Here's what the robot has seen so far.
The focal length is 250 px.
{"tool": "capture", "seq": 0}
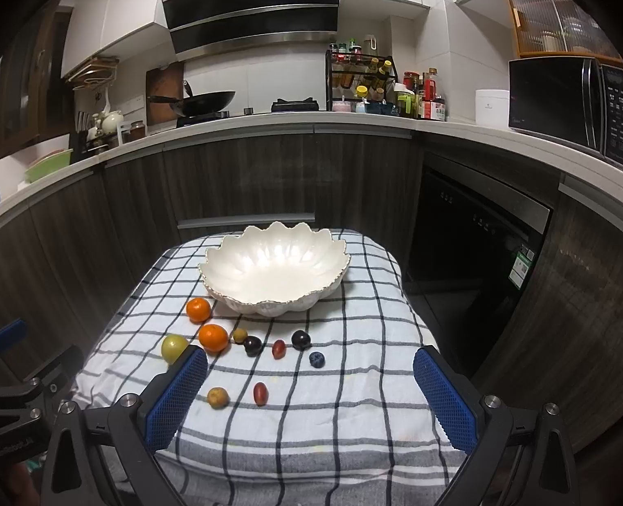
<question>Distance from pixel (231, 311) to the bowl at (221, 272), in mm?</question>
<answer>about 96 millimetres</answer>
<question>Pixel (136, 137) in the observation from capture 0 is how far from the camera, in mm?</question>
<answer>about 1144 millimetres</answer>
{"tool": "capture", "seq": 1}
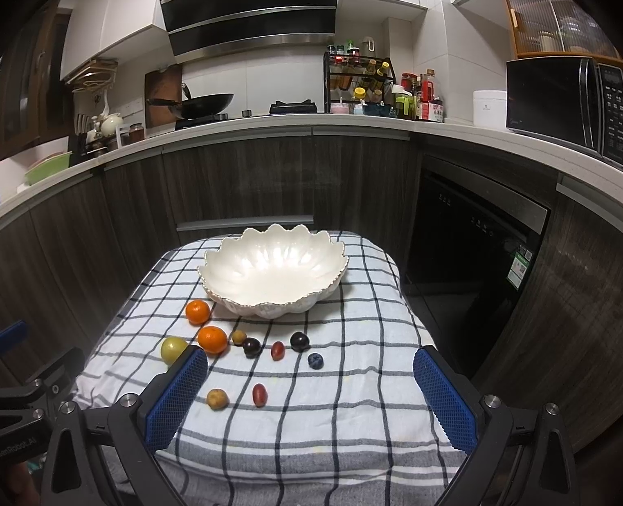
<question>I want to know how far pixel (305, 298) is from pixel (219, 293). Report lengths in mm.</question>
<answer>about 184 millimetres</answer>
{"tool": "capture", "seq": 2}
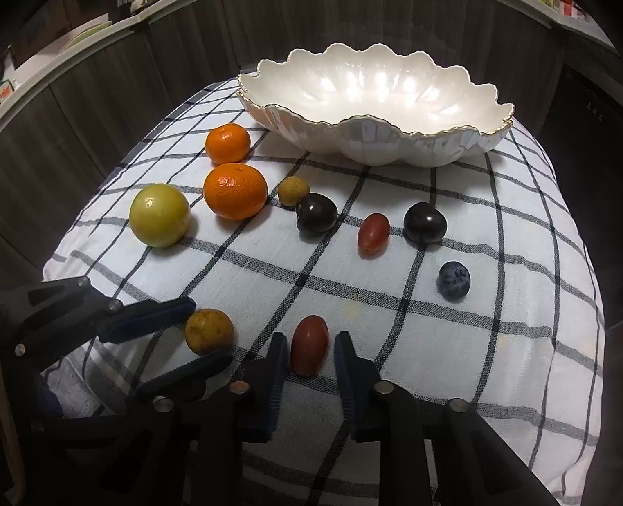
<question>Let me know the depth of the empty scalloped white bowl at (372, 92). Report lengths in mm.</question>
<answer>about 287 millimetres</answer>
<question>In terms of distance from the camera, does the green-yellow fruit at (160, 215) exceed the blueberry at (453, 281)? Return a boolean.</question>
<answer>true</answer>
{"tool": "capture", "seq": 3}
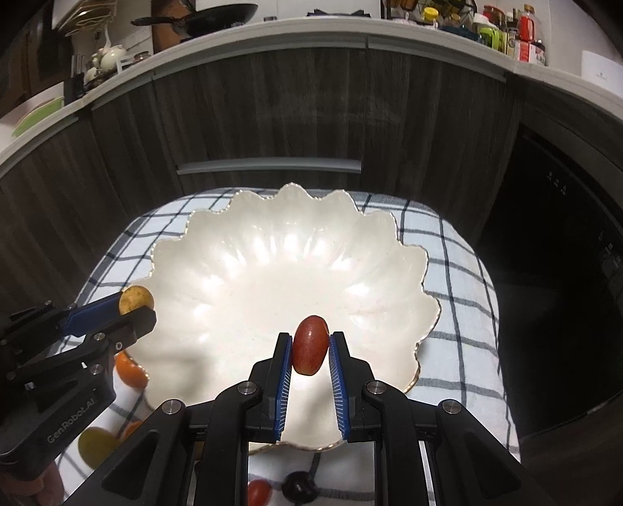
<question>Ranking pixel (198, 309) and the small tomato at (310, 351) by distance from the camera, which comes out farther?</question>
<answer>pixel (198, 309)</answer>
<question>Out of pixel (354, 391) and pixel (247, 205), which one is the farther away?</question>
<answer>pixel (247, 205)</answer>
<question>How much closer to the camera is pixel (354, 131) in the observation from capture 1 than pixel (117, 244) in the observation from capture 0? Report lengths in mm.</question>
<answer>171 millimetres</answer>
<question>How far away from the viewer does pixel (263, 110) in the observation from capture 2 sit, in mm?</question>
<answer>about 171 millimetres</answer>
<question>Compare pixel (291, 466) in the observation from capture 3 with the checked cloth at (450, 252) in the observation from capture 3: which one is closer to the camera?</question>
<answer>pixel (291, 466) in the observation from capture 3</answer>
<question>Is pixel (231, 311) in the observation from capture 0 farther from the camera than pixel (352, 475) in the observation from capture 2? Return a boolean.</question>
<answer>true</answer>
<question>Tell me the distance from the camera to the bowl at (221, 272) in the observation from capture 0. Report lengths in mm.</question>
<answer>about 486 millimetres</answer>
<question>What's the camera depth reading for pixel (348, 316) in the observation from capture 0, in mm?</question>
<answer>about 404 millimetres</answer>
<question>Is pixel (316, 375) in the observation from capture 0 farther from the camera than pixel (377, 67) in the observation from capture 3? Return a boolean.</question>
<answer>false</answer>
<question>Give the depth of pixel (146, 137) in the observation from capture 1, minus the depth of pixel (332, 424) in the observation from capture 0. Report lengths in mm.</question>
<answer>982 millimetres</answer>
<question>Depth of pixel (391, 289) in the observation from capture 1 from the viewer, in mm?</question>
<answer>about 466 millimetres</answer>
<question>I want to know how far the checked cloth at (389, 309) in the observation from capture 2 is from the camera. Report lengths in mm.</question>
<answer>about 132 millimetres</answer>
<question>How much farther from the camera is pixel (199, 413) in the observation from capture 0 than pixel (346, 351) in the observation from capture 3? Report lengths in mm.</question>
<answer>145 millimetres</answer>
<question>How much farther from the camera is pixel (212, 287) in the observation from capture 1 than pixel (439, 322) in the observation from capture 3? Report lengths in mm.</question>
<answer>202 millimetres</answer>
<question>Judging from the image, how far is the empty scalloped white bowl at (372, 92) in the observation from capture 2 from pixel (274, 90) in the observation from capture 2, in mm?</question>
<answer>about 133 millimetres</answer>
